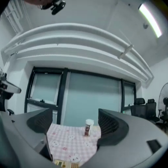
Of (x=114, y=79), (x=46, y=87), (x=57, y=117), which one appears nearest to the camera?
(x=57, y=117)

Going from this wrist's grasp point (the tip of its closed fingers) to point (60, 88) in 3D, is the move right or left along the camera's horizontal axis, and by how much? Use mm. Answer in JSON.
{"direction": "left", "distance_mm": 460}

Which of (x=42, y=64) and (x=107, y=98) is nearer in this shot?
(x=42, y=64)

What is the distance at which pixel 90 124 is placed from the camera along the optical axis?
0.42 meters

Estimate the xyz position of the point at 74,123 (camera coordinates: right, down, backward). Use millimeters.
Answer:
(-194, 887, -905)

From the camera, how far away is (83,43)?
66.1 cm

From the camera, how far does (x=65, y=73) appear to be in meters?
1.01

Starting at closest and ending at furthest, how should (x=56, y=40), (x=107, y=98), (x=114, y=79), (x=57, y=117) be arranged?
(x=56, y=40) → (x=57, y=117) → (x=107, y=98) → (x=114, y=79)

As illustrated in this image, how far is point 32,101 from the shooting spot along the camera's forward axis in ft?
2.37

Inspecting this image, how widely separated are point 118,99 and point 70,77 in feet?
4.92

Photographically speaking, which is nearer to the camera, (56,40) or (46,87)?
(56,40)

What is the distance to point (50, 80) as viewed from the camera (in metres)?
0.99

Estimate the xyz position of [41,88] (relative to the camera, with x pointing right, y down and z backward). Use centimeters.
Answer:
(-97.9, 9.6, -90.8)

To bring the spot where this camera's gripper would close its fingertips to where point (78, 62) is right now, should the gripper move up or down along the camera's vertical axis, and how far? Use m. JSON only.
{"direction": "up", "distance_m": 0.451}

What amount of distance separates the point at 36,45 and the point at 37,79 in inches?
30.65

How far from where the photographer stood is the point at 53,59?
0.77m

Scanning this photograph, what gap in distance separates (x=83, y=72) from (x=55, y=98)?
870mm

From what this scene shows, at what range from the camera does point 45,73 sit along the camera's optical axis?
932 mm

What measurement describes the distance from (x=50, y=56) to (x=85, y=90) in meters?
1.05

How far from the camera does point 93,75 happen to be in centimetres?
123.7

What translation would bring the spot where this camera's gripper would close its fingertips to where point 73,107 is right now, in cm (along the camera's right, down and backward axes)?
(-19.8, 46.5, -89.1)

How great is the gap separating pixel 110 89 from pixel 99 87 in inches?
13.91

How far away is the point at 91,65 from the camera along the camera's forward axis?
3.097 ft

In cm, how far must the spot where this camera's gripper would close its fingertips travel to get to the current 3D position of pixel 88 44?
91.1

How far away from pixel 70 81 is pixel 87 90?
43.1 centimetres

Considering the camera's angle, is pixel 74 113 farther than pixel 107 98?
No

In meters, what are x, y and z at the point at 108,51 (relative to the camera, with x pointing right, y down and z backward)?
(0.453, -0.585, -0.783)
